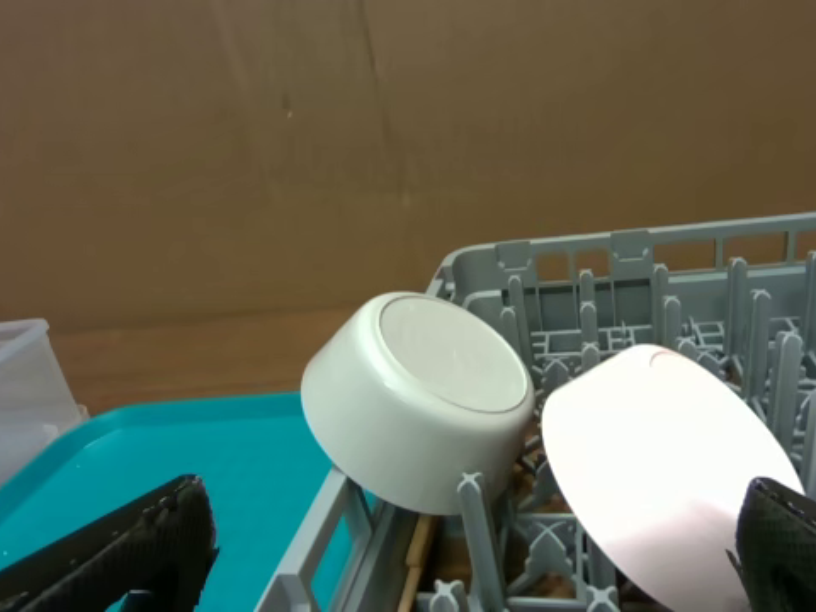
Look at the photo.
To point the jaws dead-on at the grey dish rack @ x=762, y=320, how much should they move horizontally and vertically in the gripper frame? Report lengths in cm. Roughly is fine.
right: 19, then down: 9
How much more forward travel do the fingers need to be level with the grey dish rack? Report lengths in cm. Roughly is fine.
25
